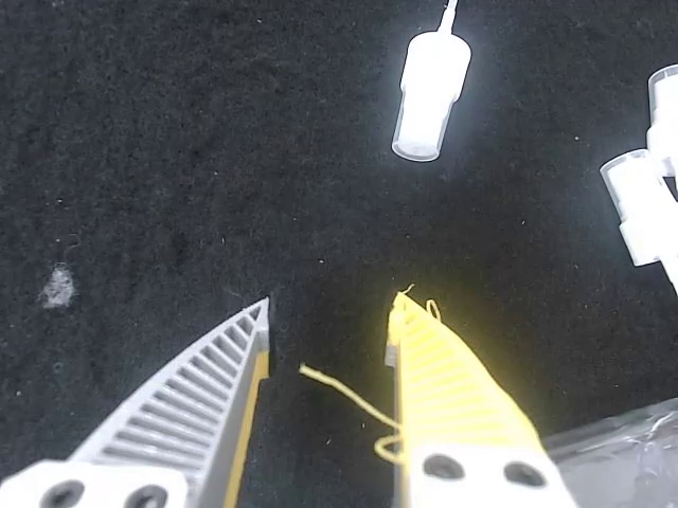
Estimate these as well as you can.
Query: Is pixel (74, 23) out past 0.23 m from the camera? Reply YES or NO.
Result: NO
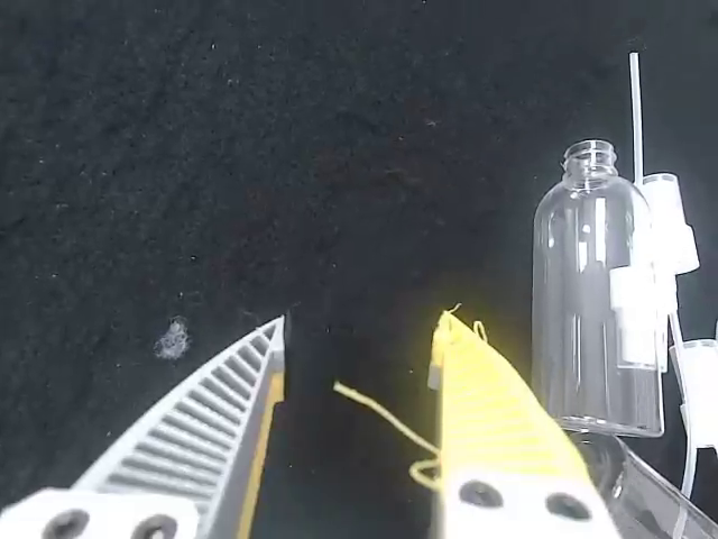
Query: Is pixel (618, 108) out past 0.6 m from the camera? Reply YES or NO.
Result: NO
